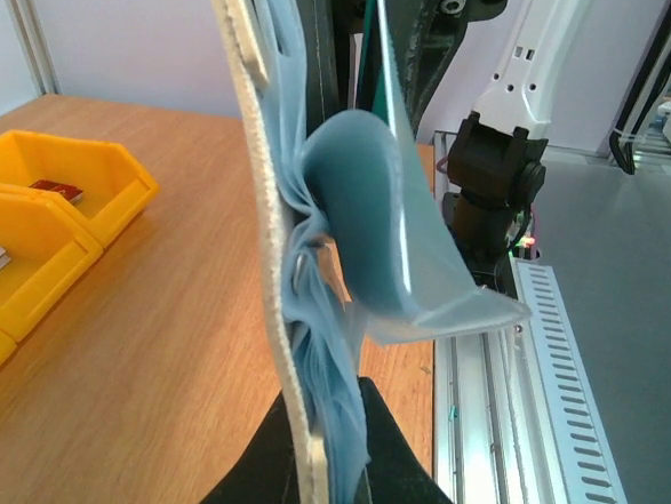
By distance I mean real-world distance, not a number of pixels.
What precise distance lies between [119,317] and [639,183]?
28.50 inches

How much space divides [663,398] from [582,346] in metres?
0.069

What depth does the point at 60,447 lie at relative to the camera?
309mm

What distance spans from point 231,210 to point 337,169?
1.598 feet

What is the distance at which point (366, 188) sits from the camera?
0.077 metres

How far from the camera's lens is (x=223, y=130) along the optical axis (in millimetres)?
717

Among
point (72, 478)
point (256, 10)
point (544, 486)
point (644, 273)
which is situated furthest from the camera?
point (644, 273)

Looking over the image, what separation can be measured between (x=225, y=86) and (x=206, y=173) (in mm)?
229

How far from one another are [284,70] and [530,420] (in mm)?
369

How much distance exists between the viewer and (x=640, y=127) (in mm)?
692

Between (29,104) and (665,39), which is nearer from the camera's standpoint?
(665,39)

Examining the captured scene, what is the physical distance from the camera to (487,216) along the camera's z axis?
46.3 centimetres

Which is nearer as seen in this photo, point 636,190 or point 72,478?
point 72,478

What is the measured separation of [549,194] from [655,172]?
22.5cm

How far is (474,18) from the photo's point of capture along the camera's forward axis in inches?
5.56

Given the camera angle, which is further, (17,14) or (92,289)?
(17,14)

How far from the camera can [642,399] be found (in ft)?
1.241

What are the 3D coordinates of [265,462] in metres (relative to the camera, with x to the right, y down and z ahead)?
(-0.010, 0.029, 0.062)

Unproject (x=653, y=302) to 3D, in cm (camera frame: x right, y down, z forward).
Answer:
(33.2, 5.2, 47.2)

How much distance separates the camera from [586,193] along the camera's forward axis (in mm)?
637

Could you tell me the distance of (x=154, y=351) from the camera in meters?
0.378

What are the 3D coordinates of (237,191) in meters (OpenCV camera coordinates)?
(-0.129, -0.079, 0.582)

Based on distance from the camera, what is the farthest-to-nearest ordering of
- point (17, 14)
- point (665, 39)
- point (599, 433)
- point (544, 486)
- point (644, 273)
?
point (17, 14) > point (665, 39) > point (644, 273) > point (599, 433) > point (544, 486)
